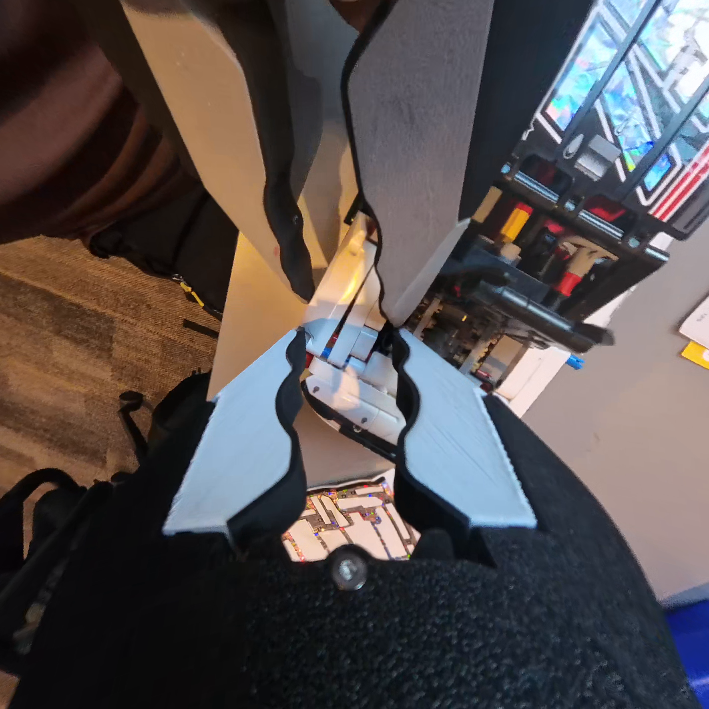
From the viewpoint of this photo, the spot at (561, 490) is 0.068 meters away.
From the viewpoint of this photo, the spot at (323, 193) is 0.184 meters away.
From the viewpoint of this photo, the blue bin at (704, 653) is 0.227 meters away.
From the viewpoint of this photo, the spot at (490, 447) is 0.079 meters away.
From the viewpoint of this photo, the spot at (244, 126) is 0.078 meters away.
